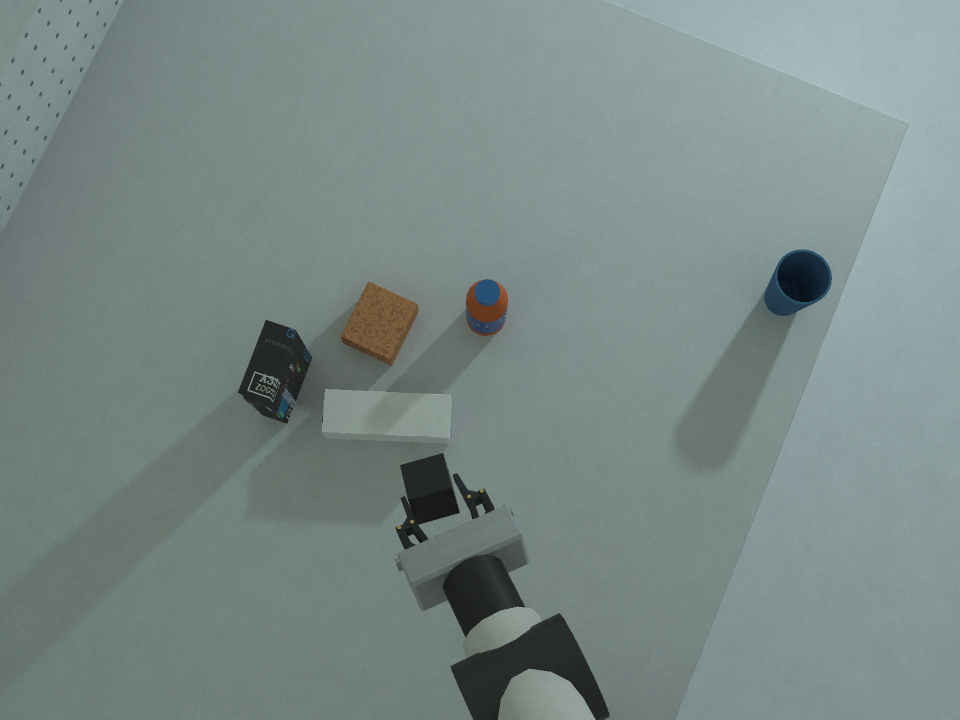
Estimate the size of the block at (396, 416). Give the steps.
Physical size ≈ 15.5 cm
Edge pixels: (323, 413), (450, 419)
Size in the image = sqrt((450 - 323)^2 + (419 - 413)^2) = 127 px
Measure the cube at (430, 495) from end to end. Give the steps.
Physical size ≈ 6.8 cm
Edge pixels: (421, 459), (437, 518)
Size in the image = sqrt((437 - 421)^2 + (518 - 459)^2) = 61 px
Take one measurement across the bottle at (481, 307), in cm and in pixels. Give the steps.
Physical size ≈ 4.8 cm
Edge pixels: (466, 307), (506, 307)
Size in the image = 506 - 466 = 40 px
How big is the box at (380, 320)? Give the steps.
Physical size ≈ 8.3 cm
Edge pixels: (365, 353), (394, 293)
Size in the image = sqrt((394 - 365)^2 + (353 - 293)^2) = 67 px
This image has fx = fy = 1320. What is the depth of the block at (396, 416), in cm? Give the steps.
Distance from the camera = focal length * physical size / size in the image = 1320 * 15.5 / 127 = 161.1 cm
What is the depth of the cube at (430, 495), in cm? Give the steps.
Distance from the camera = focal length * physical size / size in the image = 1320 * 6.8 / 61 = 147.1 cm
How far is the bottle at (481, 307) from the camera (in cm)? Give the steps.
Distance from the camera = focal length * physical size / size in the image = 1320 * 4.8 / 40 = 158.4 cm
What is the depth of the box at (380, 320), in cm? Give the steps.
Distance from the camera = focal length * physical size / size in the image = 1320 * 8.3 / 67 = 163.5 cm
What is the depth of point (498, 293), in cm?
156.8
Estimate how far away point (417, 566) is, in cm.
135.5
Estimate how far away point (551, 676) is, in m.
1.22
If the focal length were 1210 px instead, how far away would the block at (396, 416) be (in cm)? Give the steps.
Distance from the camera = focal length * physical size / size in the image = 1210 * 15.5 / 127 = 147.7 cm
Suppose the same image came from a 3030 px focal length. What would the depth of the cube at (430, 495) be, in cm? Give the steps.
Distance from the camera = focal length * physical size / size in the image = 3030 * 6.8 / 61 = 337.8 cm
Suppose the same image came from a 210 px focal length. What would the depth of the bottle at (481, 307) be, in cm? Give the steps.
Distance from the camera = focal length * physical size / size in the image = 210 * 4.8 / 40 = 25.2 cm
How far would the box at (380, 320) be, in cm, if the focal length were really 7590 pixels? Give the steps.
Distance from the camera = focal length * physical size / size in the image = 7590 * 8.3 / 67 = 940.3 cm
